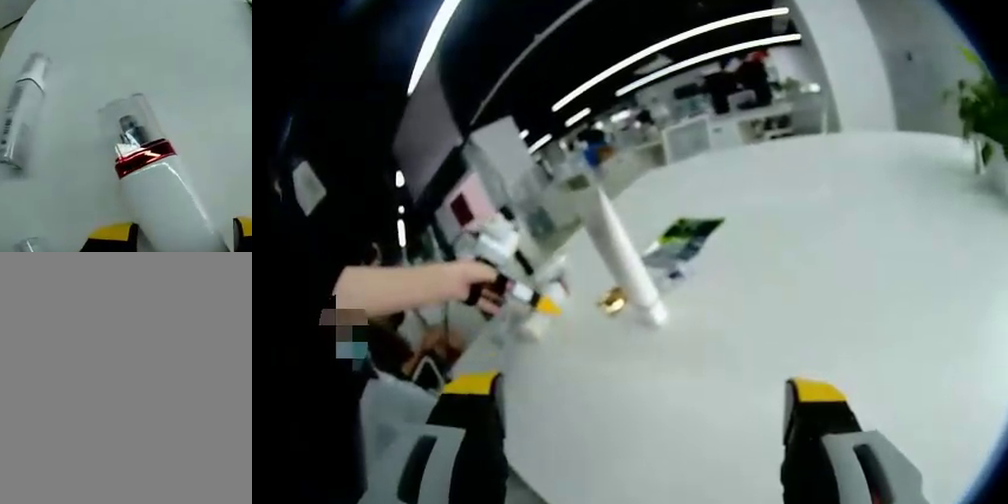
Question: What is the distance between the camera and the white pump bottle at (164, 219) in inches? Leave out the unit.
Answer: 3.6

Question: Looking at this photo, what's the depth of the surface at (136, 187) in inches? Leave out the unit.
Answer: 4.0

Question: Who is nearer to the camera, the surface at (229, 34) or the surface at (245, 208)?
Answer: surface at (245, 208)

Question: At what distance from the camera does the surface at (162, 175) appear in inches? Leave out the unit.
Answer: 4.0

